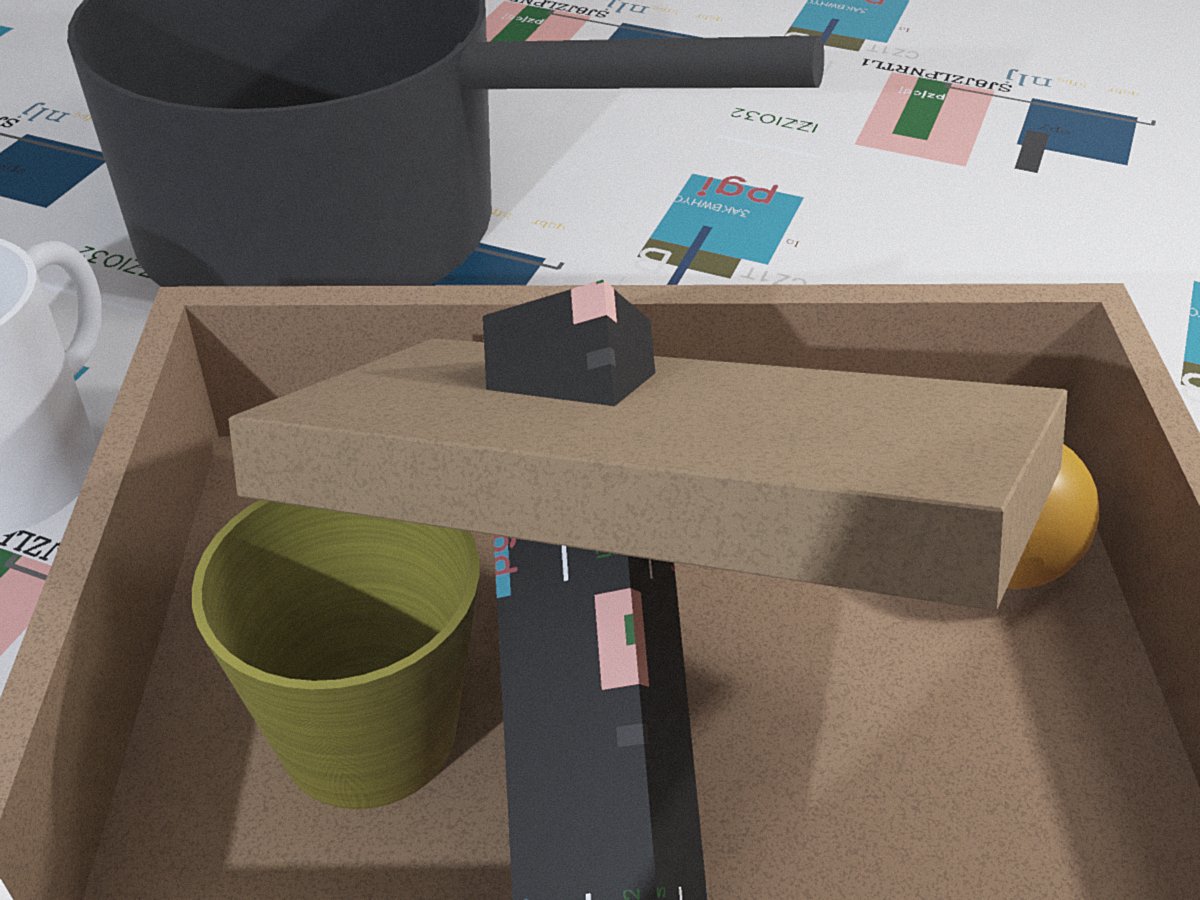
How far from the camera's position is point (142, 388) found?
0.498m

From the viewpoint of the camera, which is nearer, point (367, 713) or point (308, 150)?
point (367, 713)

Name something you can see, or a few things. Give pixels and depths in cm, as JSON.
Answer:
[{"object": "cup", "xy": [342, 626], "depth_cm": 47.7}, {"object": "box", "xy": [684, 466], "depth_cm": 35.7}]

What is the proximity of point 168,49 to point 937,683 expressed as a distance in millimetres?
522

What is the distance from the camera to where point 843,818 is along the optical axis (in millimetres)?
447

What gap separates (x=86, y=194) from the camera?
0.734 meters

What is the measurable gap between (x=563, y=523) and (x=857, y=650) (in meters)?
0.174

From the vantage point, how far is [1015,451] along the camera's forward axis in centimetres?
36.1

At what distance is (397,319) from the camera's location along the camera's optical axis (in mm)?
542

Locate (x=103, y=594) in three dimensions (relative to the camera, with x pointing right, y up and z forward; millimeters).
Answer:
(-167, -49, 444)

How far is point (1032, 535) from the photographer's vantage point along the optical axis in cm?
48.2

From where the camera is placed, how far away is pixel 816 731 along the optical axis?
1.551 ft

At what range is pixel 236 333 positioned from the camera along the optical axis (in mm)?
546

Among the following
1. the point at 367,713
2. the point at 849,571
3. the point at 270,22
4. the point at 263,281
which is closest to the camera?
the point at 849,571

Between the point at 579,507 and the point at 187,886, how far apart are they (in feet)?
0.617

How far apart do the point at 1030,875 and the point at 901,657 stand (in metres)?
0.093

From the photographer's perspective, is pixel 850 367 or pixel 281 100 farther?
pixel 281 100

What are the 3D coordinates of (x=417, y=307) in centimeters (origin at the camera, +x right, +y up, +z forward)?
(-7.4, 5.8, 53.8)
